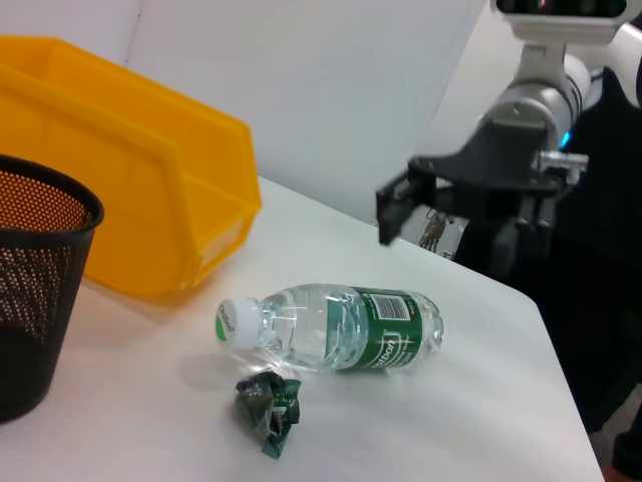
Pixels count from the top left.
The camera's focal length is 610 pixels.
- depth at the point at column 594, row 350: 1117 mm.
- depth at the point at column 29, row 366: 283 mm.
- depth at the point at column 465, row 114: 2572 mm.
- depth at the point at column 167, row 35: 789 mm.
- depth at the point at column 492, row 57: 2481 mm.
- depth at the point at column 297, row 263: 591 mm.
